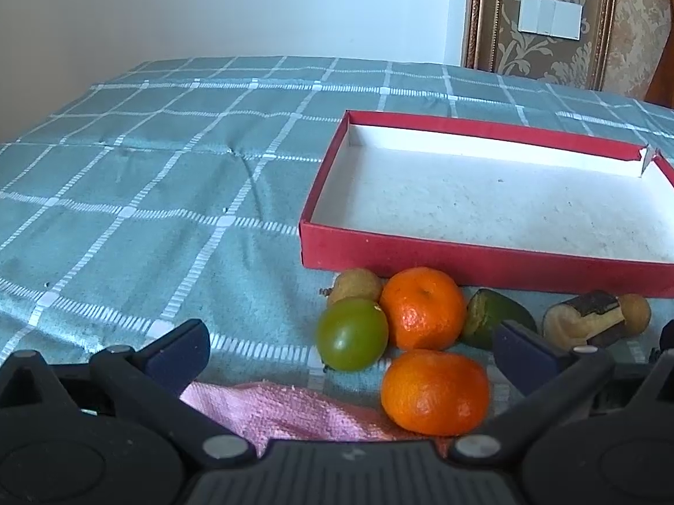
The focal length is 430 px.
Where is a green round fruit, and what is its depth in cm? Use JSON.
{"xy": [352, 333], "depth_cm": 18.3}
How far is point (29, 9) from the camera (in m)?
0.71
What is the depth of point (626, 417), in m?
0.06
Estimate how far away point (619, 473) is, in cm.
4.6
